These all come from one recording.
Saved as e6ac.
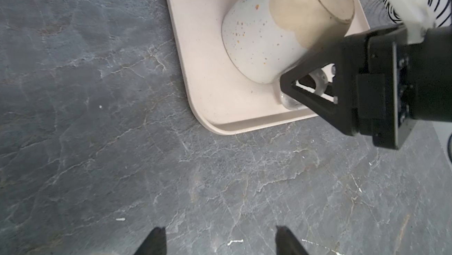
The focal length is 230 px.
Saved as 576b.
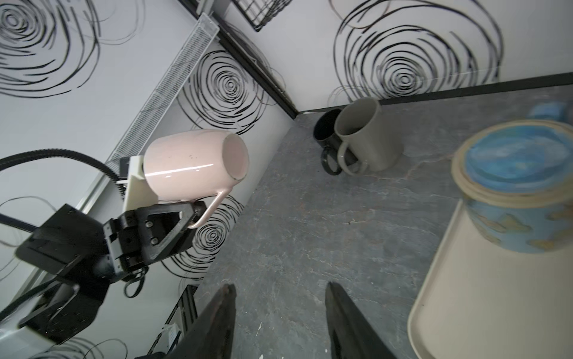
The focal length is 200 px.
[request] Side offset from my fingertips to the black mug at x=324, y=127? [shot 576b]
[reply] 108 mm to the right
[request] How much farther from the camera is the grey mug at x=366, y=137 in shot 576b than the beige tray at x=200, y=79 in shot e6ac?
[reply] 120 mm
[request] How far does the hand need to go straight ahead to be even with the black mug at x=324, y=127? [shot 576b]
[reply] 400 mm
